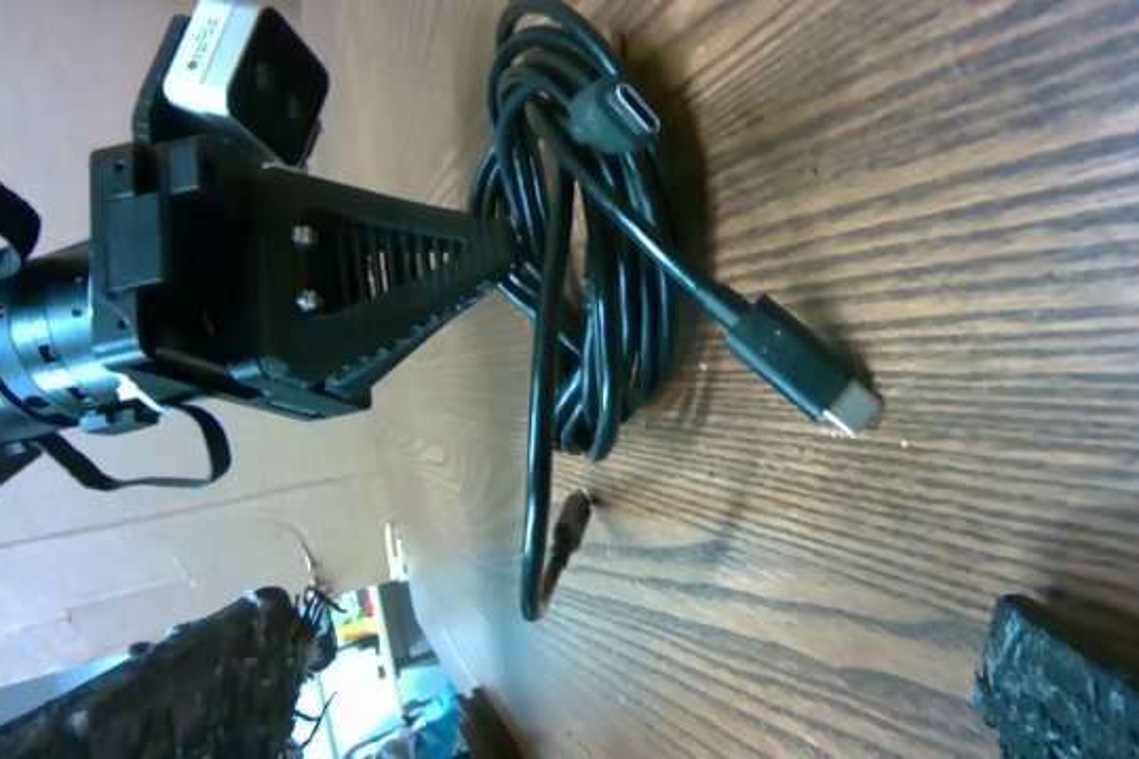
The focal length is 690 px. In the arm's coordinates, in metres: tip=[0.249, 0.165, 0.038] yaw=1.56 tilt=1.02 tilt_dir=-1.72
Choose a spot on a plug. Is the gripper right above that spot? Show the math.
Plug: pixel (773, 340)
Spot straight below the gripper: (909, 527)
Error right in the picture ≈ -0.024 m
Error up in the picture ≈ 0.030 m
Picture right, in the arm's axes = (cos(yaw), sin(yaw)) = (cos(1.56), sin(1.56)) = (0.011, 1.000)
Picture up, in the arm's axes = (-sin(yaw), cos(yaw)) = (-1.000, 0.011)
Move = error right * picture right + error up * picture up = -0.024 * (0.011, 1.000) + 0.030 * (-1.000, 0.011) = (-0.030, -0.024) m
Goal = tip + move = (0.249, 0.165) + (-0.030, -0.024) = (0.219, 0.141) m
Length of the move = sqrt((-0.030)^2 + (-0.024)^2) = 0.038 m
Lined up (within 0.02 m)? 0.038 >= 0.02, so no
